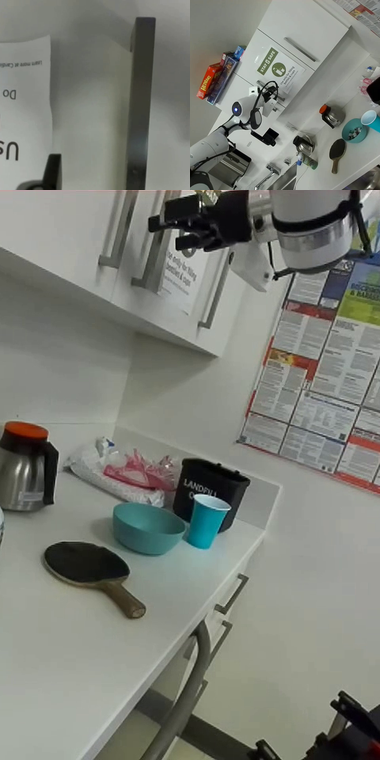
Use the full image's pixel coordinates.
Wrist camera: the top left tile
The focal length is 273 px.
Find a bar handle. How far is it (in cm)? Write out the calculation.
Pixel: (140, 111)
Edges: (128, 120), (149, 121)
Apparent span = sqrt((149 - 128)^2 + (121 - 120)^2) = 21 px
Actual span: about 1.3 cm
Distance from the camera = focal length * actual span / apparent span = 273 * 1.3 / 21 = 16.9 cm
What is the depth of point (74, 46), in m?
0.199
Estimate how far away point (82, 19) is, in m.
0.199
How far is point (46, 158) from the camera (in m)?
0.198
